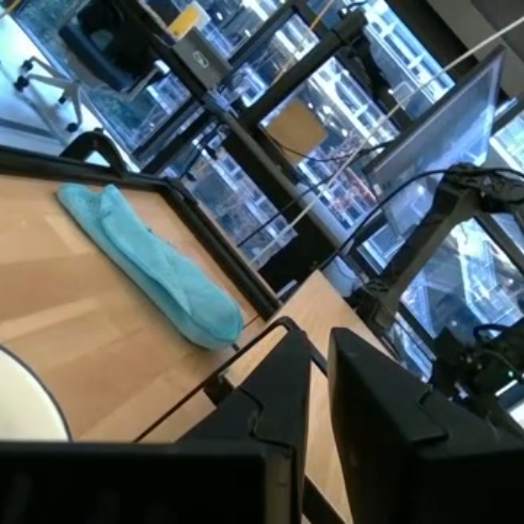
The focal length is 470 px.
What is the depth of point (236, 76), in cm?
194.1
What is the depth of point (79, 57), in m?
3.049
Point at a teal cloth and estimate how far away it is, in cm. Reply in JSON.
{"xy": [195, 304], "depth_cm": 51.8}
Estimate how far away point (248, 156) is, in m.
1.183
